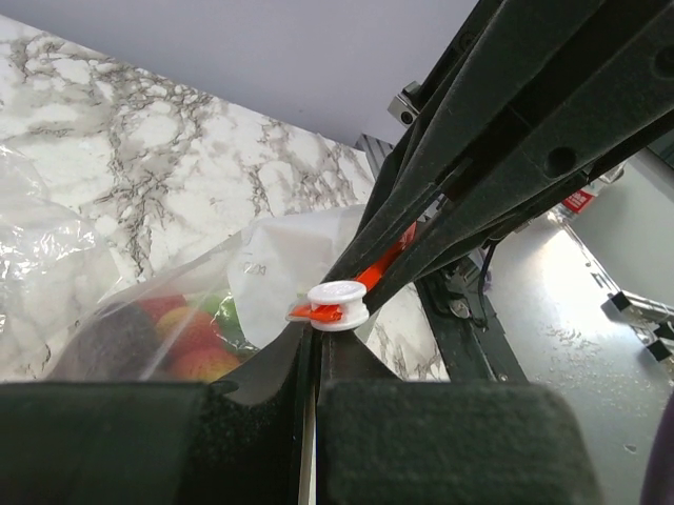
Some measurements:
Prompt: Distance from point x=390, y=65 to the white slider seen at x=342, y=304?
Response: 65.3 centimeters

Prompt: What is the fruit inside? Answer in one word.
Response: bag

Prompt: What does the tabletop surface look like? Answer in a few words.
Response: white marble with grey veins

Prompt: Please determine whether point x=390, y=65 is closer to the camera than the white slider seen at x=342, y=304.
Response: no

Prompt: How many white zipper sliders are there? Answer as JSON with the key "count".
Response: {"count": 1}

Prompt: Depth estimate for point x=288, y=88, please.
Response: 66.1 centimeters

